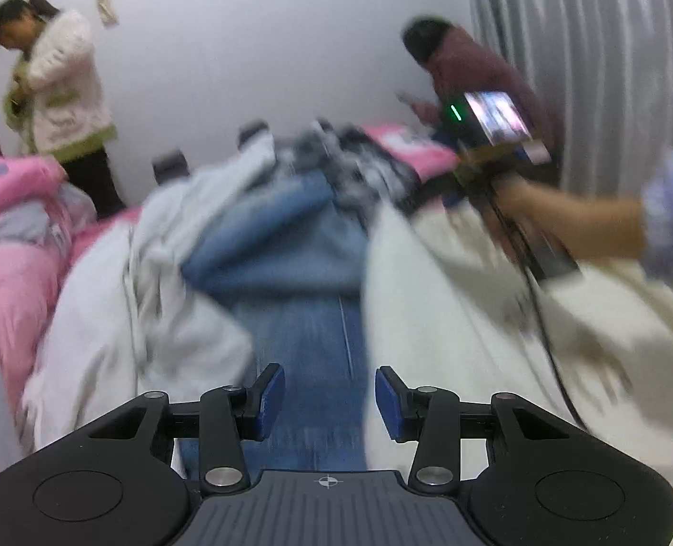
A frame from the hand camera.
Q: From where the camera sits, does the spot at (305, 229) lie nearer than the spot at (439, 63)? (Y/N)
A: Y
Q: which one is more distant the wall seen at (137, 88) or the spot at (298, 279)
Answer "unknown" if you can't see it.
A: wall seen at (137, 88)
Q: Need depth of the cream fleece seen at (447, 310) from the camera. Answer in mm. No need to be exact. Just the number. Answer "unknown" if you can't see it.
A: 290
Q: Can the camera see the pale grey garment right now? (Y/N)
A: Y
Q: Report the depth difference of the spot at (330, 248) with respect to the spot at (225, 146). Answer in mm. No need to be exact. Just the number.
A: -1304
